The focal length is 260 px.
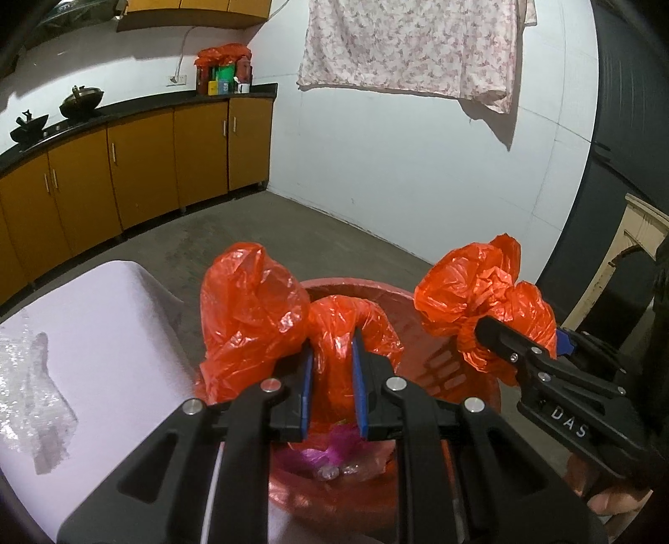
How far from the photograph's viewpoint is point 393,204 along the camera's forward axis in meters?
1.331

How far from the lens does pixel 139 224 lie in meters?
1.286

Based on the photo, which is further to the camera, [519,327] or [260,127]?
[260,127]

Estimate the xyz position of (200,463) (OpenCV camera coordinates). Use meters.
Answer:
(-0.034, 0.049, 0.046)

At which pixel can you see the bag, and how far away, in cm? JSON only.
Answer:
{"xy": [335, 322], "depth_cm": 11.1}

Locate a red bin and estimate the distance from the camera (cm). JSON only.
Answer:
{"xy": [443, 370], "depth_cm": 28.1}

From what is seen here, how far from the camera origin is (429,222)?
124.1 cm

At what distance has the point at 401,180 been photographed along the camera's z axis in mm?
1241

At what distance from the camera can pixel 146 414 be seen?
0.470ft

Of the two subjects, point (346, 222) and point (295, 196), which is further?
point (295, 196)

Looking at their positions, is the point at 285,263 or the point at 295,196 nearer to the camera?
the point at 285,263

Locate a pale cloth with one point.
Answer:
(105,335)

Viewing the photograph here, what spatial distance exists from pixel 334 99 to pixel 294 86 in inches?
14.48

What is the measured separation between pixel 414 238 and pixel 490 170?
0.555 m

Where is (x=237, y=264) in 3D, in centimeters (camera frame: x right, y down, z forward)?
(-3.4, -0.3, 8.7)

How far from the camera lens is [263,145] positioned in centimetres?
167.0

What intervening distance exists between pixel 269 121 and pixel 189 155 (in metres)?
0.644

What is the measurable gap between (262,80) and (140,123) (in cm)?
100.1

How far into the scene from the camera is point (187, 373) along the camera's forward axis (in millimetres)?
200

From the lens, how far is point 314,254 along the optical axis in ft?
4.196
